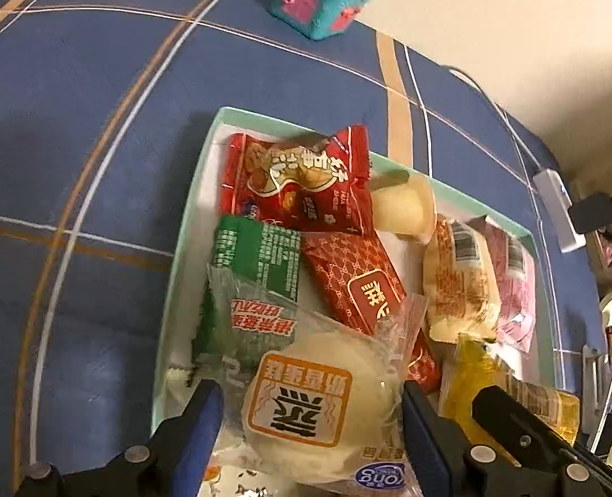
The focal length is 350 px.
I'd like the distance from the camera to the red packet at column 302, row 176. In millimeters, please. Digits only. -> 173
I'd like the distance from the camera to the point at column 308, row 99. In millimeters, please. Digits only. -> 265
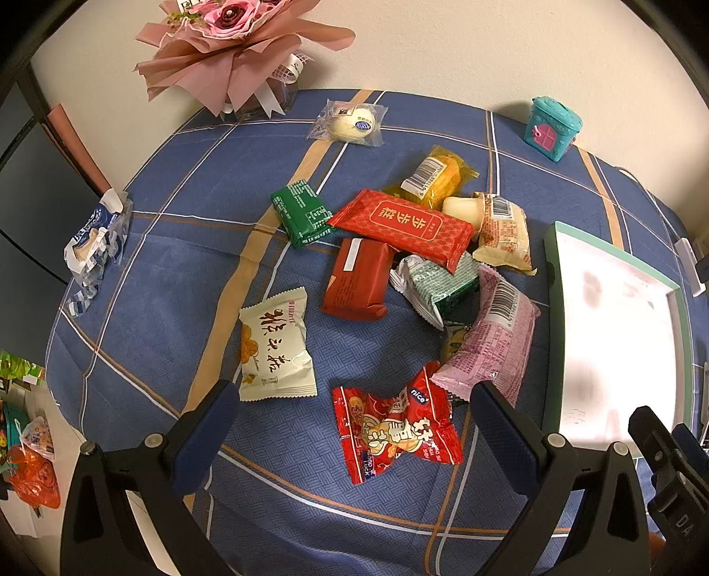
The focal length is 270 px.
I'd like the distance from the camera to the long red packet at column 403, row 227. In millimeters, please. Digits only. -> 223
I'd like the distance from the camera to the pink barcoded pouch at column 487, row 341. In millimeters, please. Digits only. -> 149
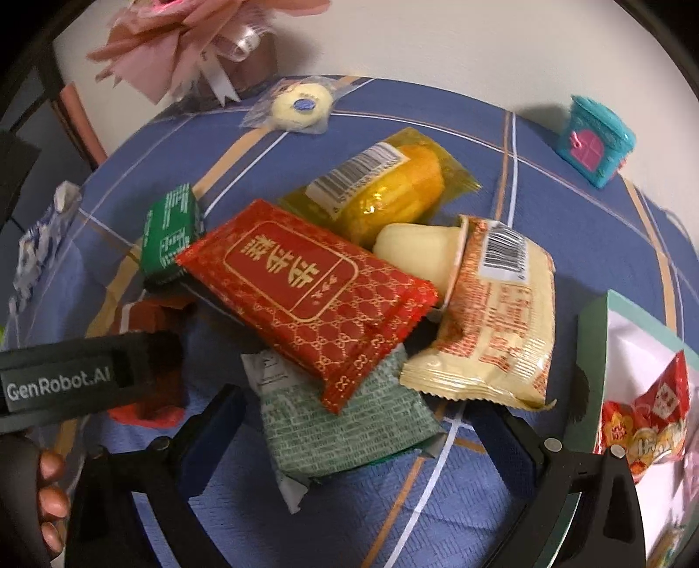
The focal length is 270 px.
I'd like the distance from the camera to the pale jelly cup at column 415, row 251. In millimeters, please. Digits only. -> 106
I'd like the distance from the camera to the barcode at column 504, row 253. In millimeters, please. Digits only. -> 101
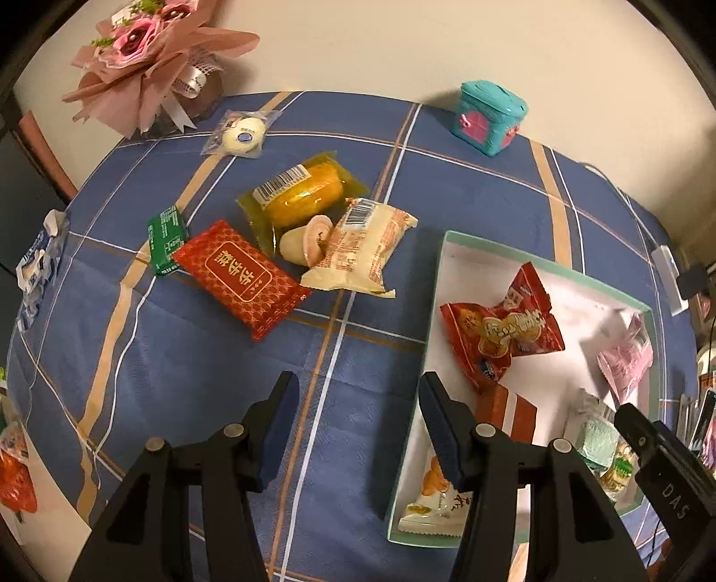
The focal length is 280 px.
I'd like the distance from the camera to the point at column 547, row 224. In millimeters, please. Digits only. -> 251
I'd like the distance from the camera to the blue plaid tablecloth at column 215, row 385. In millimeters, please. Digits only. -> 189
